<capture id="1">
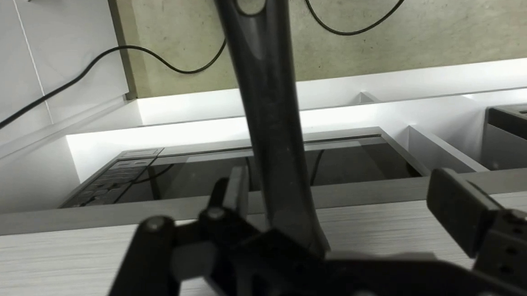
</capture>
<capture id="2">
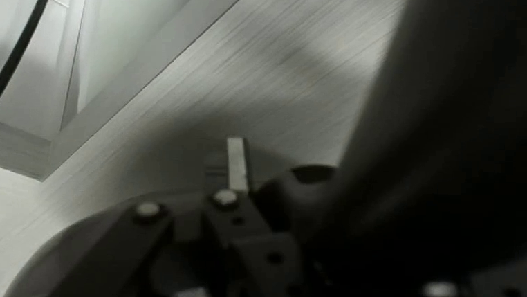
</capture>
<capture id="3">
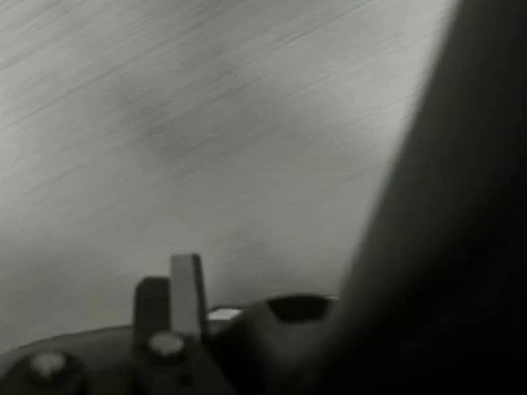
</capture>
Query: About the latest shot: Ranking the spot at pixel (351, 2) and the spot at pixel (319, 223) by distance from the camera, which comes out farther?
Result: The spot at pixel (319, 223).
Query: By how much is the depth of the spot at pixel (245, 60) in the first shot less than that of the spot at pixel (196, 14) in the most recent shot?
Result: 19.9 cm.
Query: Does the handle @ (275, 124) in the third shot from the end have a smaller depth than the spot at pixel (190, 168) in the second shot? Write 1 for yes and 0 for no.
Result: 1
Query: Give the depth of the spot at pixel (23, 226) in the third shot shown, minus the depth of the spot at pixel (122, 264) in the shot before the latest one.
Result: 30.9 cm.
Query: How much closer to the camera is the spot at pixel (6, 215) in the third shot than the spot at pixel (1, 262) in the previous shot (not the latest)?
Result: 8.6 cm.
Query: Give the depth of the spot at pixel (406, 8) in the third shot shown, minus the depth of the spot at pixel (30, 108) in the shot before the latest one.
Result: -8.6 cm.
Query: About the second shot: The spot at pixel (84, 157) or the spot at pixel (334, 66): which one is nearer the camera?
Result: The spot at pixel (334, 66).
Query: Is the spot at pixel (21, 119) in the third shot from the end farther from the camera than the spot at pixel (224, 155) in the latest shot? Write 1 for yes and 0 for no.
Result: 1
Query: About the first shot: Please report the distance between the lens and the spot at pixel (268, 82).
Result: 13.6 cm.
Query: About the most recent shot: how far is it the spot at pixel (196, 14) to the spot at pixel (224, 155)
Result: 8.6 cm.
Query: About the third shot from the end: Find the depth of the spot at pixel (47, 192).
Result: 64.5 cm.
